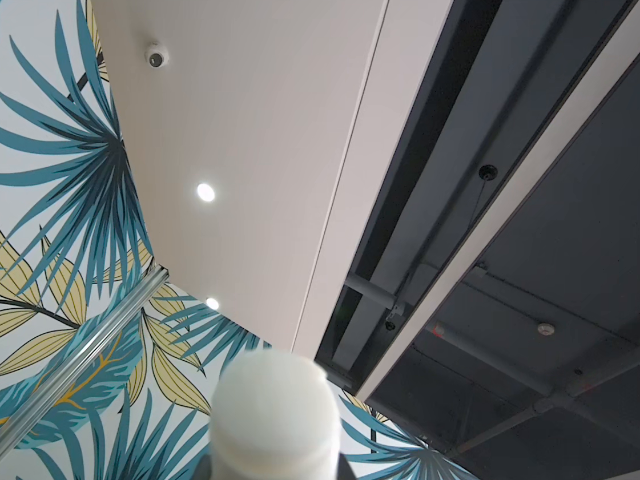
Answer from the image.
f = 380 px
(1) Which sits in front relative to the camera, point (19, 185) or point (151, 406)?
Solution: point (19, 185)
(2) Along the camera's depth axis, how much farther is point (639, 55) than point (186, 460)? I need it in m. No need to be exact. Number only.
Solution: 0.6
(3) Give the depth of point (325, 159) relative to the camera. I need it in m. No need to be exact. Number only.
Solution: 2.0
